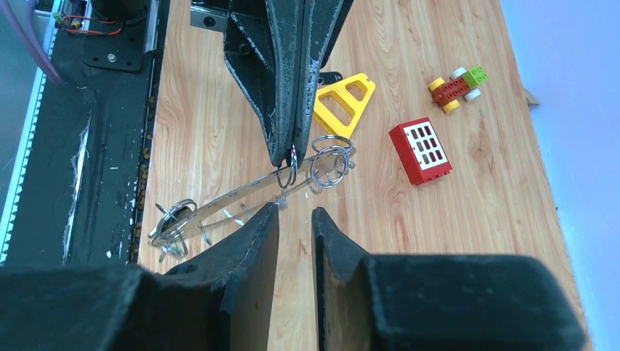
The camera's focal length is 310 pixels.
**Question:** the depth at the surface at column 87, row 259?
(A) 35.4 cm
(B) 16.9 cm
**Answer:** A

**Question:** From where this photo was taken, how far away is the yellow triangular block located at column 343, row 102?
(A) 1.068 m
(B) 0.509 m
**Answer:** B

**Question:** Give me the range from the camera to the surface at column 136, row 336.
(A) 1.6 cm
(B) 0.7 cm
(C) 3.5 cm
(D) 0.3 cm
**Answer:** C

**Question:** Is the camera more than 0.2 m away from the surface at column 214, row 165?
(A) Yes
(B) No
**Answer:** A

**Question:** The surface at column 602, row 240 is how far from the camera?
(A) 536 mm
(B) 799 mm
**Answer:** A

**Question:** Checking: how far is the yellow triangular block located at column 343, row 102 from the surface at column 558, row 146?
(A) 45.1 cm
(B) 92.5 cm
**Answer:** A

